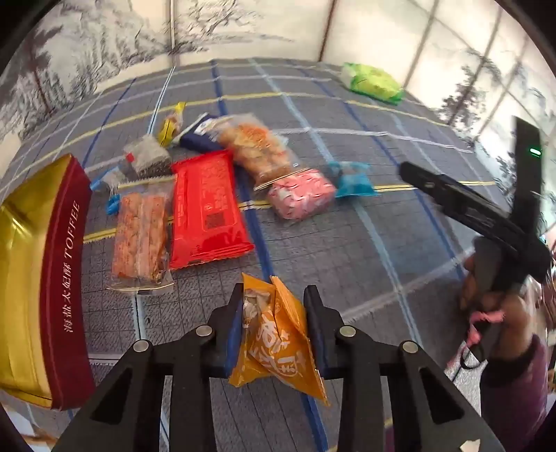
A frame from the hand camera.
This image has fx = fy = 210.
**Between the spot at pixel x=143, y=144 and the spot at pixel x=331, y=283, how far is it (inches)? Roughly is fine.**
I get 9 inches.

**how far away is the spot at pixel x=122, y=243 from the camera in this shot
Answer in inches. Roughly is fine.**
Roughly 5 inches.

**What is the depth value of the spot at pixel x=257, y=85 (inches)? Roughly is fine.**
About 12 inches from the camera.

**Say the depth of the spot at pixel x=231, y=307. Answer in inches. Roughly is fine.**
The depth is 4 inches.

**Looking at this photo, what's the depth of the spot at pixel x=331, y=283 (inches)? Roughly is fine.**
Its depth is about 6 inches.

